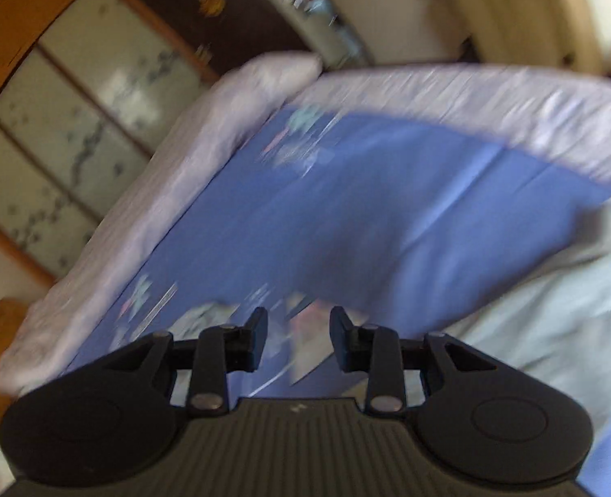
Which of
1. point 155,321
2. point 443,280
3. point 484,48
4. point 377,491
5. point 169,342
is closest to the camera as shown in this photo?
point 377,491

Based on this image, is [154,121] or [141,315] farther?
[154,121]

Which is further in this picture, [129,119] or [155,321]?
[129,119]

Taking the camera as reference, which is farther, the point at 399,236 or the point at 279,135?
the point at 279,135

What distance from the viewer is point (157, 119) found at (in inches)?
71.82

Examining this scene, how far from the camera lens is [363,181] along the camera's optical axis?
329 millimetres

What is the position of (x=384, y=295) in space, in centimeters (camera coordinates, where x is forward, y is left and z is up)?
(22.4, -6.0, -3.6)

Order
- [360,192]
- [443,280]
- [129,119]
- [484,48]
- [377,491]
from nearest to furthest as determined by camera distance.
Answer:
[377,491], [443,280], [360,192], [484,48], [129,119]

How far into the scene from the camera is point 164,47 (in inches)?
63.71

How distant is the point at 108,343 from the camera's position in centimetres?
60.3

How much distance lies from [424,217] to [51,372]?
131.5cm

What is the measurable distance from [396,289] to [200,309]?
0.298m

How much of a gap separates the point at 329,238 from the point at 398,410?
261 millimetres

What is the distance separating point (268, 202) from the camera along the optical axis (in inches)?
17.97

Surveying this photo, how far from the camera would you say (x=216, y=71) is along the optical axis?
186.0 centimetres

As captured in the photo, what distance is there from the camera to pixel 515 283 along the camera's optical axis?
0.523 ft

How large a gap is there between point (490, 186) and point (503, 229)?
0.045m

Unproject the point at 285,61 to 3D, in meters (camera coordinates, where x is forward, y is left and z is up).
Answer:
(0.759, 0.056, 0.540)

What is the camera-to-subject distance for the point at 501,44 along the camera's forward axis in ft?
2.189

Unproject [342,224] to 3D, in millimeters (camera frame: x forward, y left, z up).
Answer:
(311, -39, 25)

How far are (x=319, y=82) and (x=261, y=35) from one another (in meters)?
1.995

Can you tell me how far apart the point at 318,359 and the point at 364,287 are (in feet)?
0.227

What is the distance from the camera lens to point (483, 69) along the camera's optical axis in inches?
11.79
